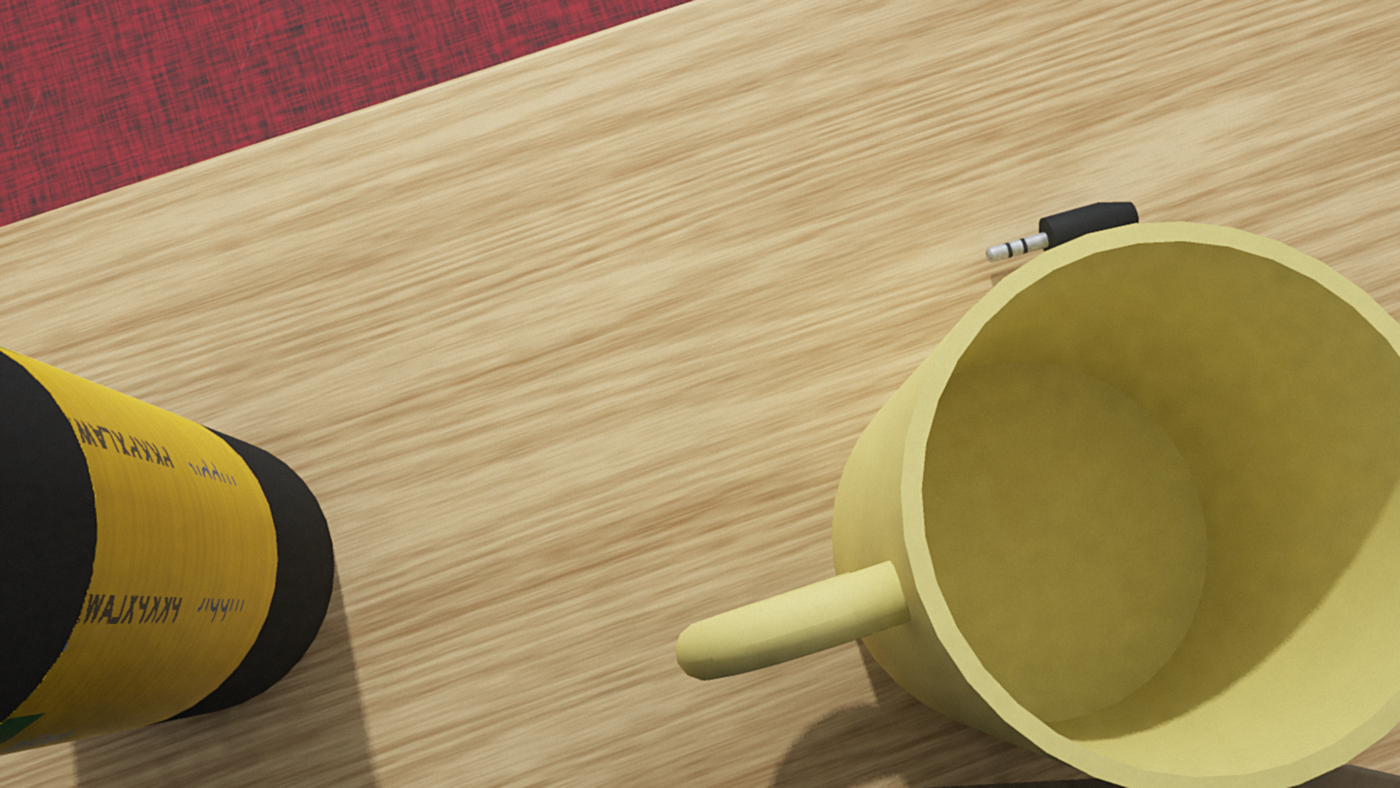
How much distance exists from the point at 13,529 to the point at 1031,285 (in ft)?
0.461

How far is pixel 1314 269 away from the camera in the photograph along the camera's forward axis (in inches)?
7.71

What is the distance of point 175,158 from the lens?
1149 mm

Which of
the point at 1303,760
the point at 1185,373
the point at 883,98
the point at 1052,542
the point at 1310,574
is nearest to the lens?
the point at 1303,760

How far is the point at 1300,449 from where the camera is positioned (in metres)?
0.235

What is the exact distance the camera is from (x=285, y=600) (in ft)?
0.832

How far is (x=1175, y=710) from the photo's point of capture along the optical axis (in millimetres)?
246

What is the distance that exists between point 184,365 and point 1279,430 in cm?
22.7

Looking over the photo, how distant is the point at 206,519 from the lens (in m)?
0.212

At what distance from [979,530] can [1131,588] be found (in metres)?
0.034

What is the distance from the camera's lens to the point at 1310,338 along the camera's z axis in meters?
0.211

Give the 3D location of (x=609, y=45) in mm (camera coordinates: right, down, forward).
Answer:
(-21, -81, 306)

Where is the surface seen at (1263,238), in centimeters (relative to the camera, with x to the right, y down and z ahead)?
(8.4, -2.3, 19.7)

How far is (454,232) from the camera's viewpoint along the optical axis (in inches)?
11.74

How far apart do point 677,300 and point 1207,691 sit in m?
0.135

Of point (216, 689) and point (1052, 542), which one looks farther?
point (1052, 542)

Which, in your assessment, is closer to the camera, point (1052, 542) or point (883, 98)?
point (1052, 542)
